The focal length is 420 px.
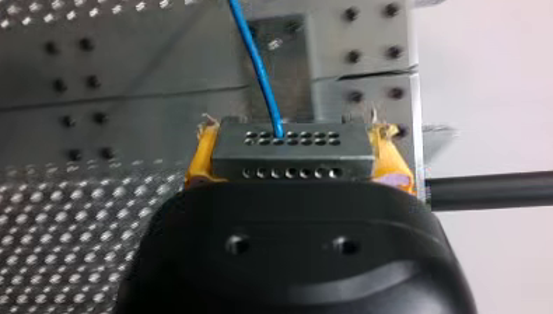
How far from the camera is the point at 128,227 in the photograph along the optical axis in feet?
1.228

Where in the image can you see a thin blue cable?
(258,59)

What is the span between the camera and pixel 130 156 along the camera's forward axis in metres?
0.361

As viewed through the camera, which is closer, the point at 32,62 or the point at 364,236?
the point at 364,236

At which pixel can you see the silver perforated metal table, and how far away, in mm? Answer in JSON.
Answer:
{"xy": [67, 220], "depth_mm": 381}

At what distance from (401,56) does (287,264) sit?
0.918ft

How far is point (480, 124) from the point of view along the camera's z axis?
0.348 m

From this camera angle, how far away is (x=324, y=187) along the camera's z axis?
8.6 centimetres

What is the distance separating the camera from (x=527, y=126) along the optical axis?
348 mm

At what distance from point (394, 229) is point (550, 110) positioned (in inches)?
13.36

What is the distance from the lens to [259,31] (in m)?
0.323

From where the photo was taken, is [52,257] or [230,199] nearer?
[230,199]

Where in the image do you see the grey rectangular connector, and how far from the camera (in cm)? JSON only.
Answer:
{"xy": [263, 156], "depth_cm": 11.0}

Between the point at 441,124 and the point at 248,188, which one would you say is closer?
the point at 248,188

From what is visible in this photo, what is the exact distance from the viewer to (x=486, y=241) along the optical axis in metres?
0.365

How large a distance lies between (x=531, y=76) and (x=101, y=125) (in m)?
0.355

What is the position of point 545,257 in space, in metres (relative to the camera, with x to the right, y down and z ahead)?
(0.231, 0.086, 0.359)

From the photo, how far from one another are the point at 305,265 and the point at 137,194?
32.4cm

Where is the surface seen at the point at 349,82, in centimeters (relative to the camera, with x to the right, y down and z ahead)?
(5.6, -5.8, 32.5)

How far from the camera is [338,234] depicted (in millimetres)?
74
